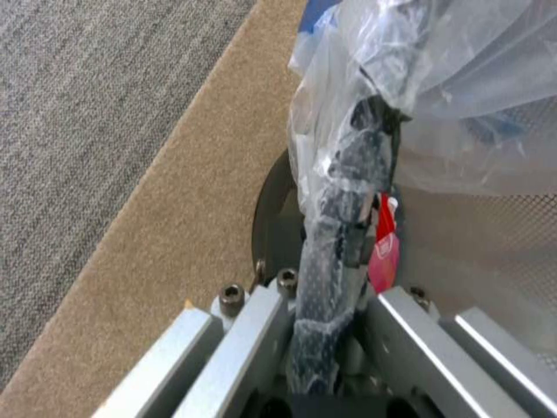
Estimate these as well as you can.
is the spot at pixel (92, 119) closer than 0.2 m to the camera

nope

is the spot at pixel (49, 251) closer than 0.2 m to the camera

nope

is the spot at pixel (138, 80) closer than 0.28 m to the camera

nope

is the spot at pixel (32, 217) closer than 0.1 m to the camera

nope

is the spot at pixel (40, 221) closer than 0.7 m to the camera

yep

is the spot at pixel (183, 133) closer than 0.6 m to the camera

yep

